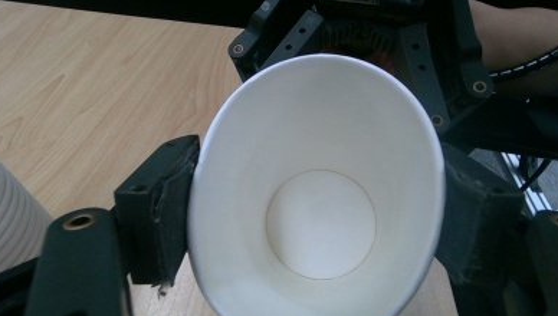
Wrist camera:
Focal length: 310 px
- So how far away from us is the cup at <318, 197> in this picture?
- 11.1 centimeters
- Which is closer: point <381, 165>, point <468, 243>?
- Point <468, 243>
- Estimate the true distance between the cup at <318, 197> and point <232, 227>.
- 3.3 centimeters
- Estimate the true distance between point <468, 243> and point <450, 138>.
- 32.8 centimeters
